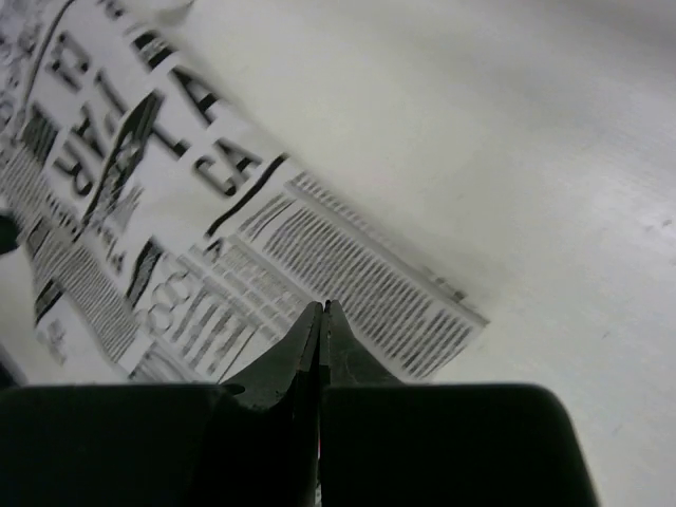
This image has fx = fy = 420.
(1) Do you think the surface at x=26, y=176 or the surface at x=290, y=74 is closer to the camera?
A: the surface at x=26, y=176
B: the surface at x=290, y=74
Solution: B: the surface at x=290, y=74
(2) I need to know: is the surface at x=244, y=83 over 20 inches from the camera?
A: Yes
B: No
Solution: B: No
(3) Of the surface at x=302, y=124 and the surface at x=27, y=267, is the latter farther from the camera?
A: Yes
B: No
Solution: A: Yes
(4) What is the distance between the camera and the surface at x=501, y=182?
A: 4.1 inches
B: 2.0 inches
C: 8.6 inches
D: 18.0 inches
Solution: C: 8.6 inches
